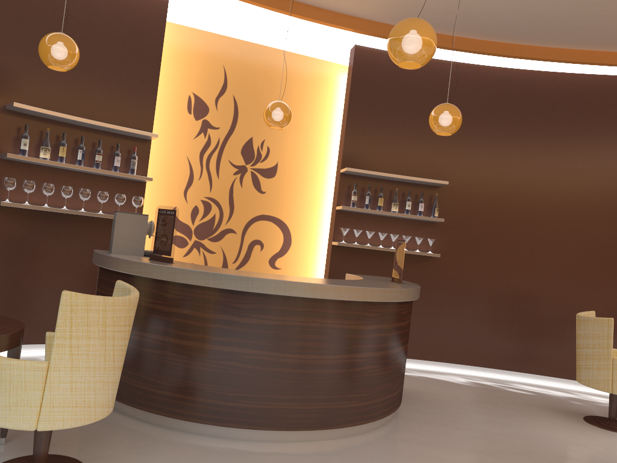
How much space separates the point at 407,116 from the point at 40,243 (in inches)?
170

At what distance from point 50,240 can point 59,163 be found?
2.50ft

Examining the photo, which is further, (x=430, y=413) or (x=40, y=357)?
(x=40, y=357)

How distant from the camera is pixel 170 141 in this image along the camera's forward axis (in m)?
6.45

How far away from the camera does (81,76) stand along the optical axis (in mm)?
5208

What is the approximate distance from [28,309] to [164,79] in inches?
120

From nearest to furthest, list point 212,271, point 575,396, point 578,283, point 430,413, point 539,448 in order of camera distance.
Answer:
point 212,271 → point 539,448 → point 430,413 → point 575,396 → point 578,283

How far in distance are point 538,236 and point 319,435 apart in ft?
13.5

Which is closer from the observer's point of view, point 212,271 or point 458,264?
point 212,271

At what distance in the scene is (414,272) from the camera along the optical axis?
258 inches

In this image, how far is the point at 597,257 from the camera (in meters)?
6.40

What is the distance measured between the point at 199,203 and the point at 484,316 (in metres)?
3.77

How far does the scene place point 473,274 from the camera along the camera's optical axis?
6.56 metres

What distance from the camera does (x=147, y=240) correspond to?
251 inches

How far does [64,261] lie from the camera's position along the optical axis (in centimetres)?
521

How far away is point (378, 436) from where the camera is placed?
3.97 metres

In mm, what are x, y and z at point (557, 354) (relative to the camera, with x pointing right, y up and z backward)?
(2991, -1483, -6431)

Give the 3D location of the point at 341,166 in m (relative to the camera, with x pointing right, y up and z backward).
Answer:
(0.40, 0.78, -6.41)

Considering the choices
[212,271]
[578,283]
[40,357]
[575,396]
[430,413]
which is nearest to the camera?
[212,271]

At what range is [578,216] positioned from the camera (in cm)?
645

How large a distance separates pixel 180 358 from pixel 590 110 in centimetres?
566

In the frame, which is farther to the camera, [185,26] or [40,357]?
[185,26]

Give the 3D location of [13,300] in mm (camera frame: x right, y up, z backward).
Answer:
(-2731, -639, -4948)
